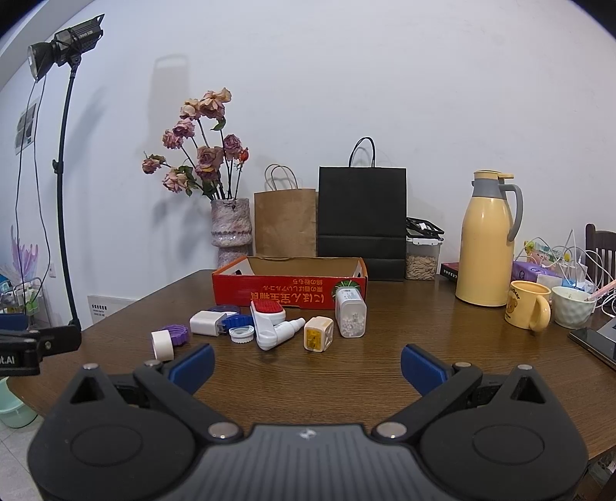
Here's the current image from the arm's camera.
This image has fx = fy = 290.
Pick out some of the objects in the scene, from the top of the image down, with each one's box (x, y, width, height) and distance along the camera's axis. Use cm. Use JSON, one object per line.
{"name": "black paper bag", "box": [317, 137, 90, 144], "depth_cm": 77.4}
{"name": "brown paper bag", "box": [254, 164, 62, 93], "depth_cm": 85.6}
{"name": "yellow thermos jug", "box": [455, 170, 68, 137], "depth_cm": 53.0}
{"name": "marble flower vase", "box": [211, 198, 42, 70], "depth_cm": 83.0}
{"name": "clear plastic container", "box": [405, 237, 38, 43], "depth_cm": 78.3}
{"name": "red cardboard box", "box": [212, 257, 156, 52], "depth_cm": 56.7}
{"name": "yellow mug", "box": [505, 281, 46, 51], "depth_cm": 42.5}
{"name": "white plastic bottle", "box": [335, 287, 32, 51], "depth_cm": 44.2}
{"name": "small yellow white box", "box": [304, 316, 29, 36], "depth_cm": 40.1}
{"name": "purple tape roll", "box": [160, 324, 28, 22], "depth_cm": 42.5}
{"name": "white tape roll", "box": [151, 330, 23, 31], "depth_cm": 35.0}

